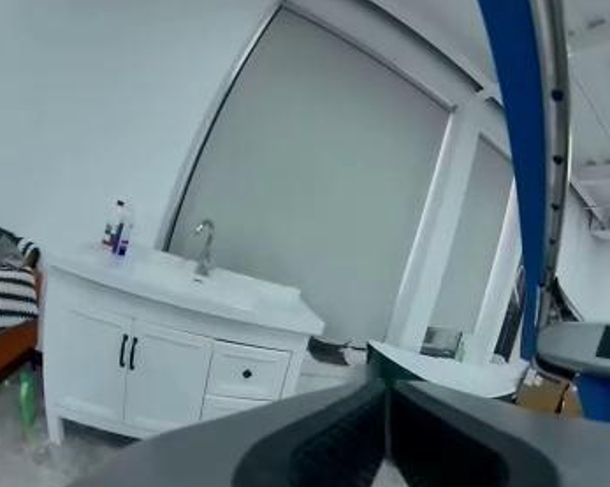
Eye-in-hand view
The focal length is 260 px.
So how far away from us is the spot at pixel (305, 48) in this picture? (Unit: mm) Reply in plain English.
The spot at pixel (305, 48) sits 1676 millimetres from the camera.
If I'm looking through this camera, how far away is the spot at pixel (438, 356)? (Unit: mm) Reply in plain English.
Along the camera's viewing axis, the spot at pixel (438, 356) is 2179 millimetres out.
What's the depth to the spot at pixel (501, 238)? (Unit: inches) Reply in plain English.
From where the picture was taken, the spot at pixel (501, 238) is about 87.2 inches away.
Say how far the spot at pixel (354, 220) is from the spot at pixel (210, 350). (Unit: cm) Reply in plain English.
The distance from the spot at pixel (354, 220) to the spot at pixel (210, 350) is 123.3 centimetres.
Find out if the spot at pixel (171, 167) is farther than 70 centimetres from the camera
yes
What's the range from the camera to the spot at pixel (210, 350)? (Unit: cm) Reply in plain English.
The camera sees the spot at pixel (210, 350) at a depth of 99.8 centimetres.
